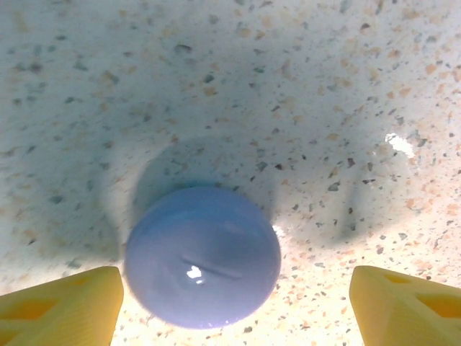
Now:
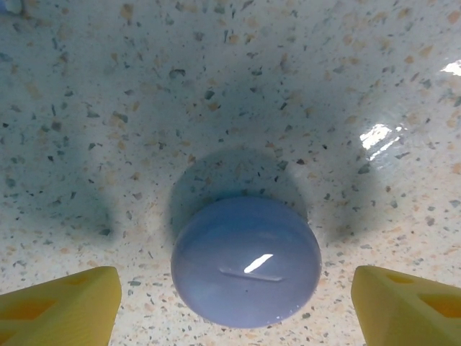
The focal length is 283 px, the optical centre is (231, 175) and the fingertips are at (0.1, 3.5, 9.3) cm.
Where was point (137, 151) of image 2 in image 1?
[120, 117]
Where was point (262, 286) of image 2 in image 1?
[219, 281]
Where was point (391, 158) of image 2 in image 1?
[358, 182]
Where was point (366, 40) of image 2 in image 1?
[360, 68]
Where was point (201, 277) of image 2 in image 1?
[157, 261]
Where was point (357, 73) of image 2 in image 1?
[346, 95]
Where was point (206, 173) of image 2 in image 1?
[185, 157]
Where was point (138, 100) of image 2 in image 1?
[135, 65]
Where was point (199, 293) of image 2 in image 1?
[150, 281]
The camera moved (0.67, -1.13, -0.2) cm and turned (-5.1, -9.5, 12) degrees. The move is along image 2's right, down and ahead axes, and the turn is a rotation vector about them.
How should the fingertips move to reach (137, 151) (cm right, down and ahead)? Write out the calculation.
Same point in image 1: (120, 117)
Lens distortion: small
Corrected for the turn = (120, 117) rotated by (5.1, 9.5, -12) degrees = (158, 113)
Shift in y = 113 - 151 = -38 px
Pixels from centre = 113 - 175 = -62 px
Depth = (focal length · move down - pixels from centre · move ahead) / shift = (283 · (-1.13) - (-62) · (-0.2)) / (-38) = (-319.79 - 12.4) / (-38) = -332.19 / (-38) = 8.7 cm
Right of the camera = (x - centre x) · depth / focal length = (137 - 231) · 8.7 / 283 = -2.9 cm
Down from the camera = (y - centre y) · depth / focal length = (151 - 175) · 8.7 / 283 = -0.7 cm
Offset = (right, down, depth) - fingertips = (-2.9, -0.7, 8.7) - (0.1, 3.5, 9.3) = (-3.0, -4.2, -0.6) cm
If I closed now, would that point be between the fingertips? no
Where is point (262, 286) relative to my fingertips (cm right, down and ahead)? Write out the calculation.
Same point in image 1: (219, 281)
Lens distortion: small
Corrected for the turn = (219, 281) rotated by (5.1, 9.5, -12) degrees = (285, 250)
Shift in y = 250 - 286 = -36 px
Pixels from centre = 250 - 175 = 75 px
Depth = (focal length · move down - pixels from centre · move ahead) / shift = (283 · (-1.13) - 75 · (-0.2)) / (-36) = (-319.79 - (-15)) / (-36) = -304.79 / (-36) = 8.5 cm
Right of the camera = (x - centre x) · depth / focal length = (262 - 231) · 8.5 / 283 = 0.9 cm
Down from the camera = (y - centre y) · depth / focal length = (286 - 175) · 8.5 / 283 = 3.3 cm
Offset = (right, down, depth) - fingertips = (0.9, 3.3, 8.5) - (0.1, 3.5, 9.3) = (0.8, -0.2, -0.8) cm
If I closed now, would that point be between the fingertips? yes
